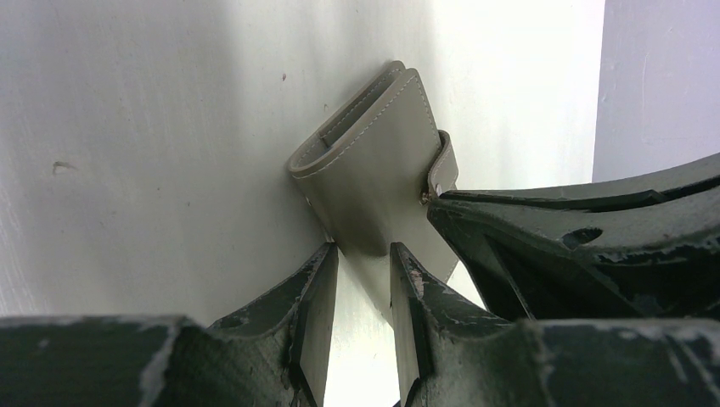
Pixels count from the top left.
- camera-to-grey wallet @ (x=374, y=165) distance: 13.8 cm
- hand lateral shift for the grey wallet @ (x=374, y=165): right 0.5 cm
